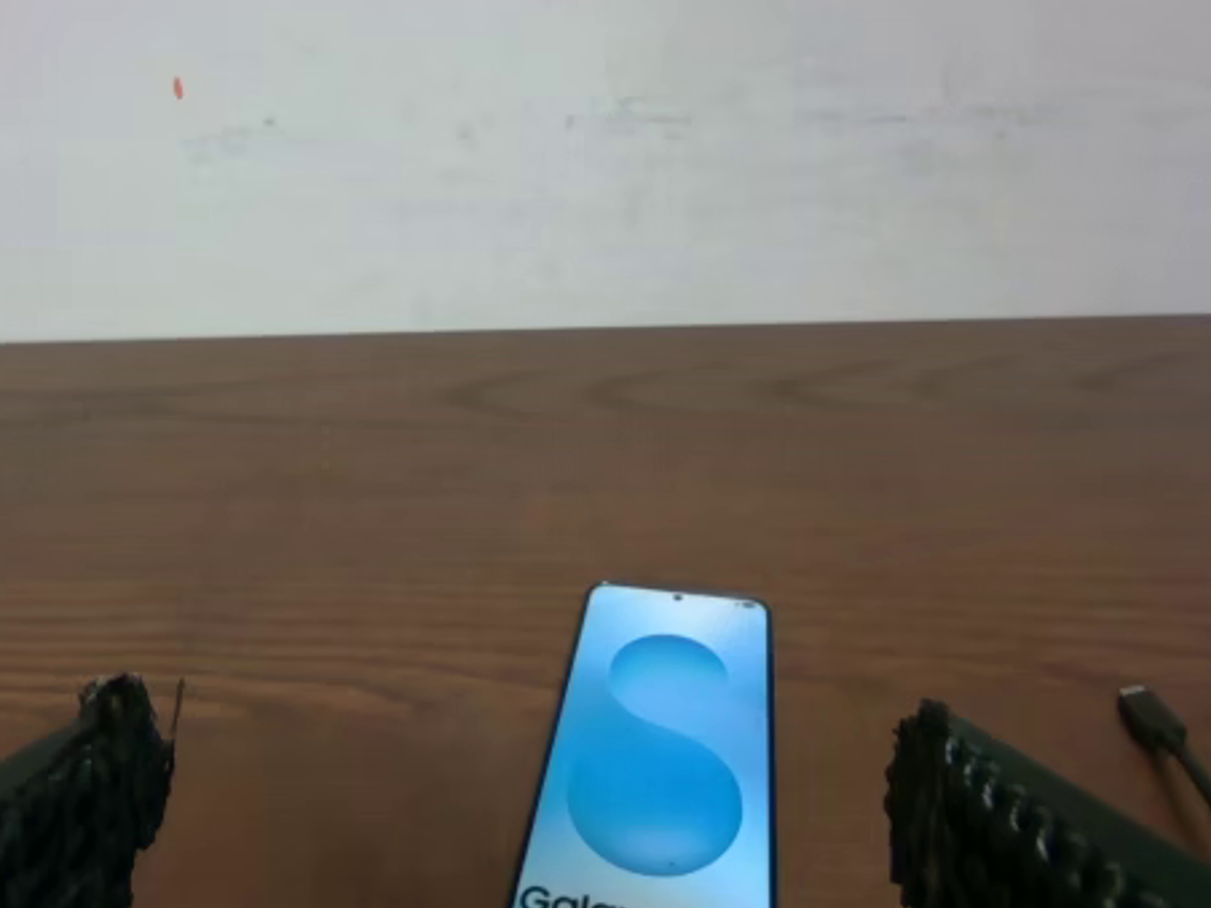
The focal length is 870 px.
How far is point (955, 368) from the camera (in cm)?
55.3
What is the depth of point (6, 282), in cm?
58.8
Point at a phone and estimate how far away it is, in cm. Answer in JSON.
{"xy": [647, 861], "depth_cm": 25.6}
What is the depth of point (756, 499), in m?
0.431
